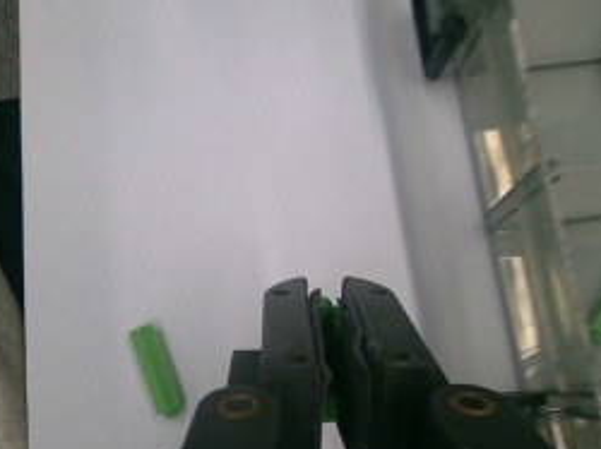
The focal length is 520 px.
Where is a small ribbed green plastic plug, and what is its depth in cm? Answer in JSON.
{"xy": [147, 344], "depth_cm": 14.2}
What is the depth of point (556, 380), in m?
0.110
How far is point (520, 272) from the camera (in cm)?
14.5
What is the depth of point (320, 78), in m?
0.159
